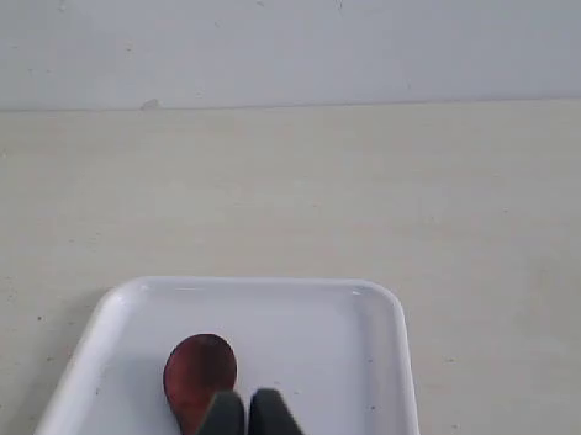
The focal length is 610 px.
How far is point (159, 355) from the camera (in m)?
0.38
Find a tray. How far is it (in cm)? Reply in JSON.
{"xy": [352, 359], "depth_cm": 36.4}
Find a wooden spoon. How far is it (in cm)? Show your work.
Location: (199, 374)
Endpoints: (170, 409), (226, 340)
Size in pixels = √((226 - 170)² + (409 - 340)²) = 89 px
Physical size ≈ 5.0 cm
Depth = focal length × physical size / size in pixels = 610 × 5.0 / 89 = 34.3 cm
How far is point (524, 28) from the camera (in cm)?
61.6
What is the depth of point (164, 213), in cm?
51.5
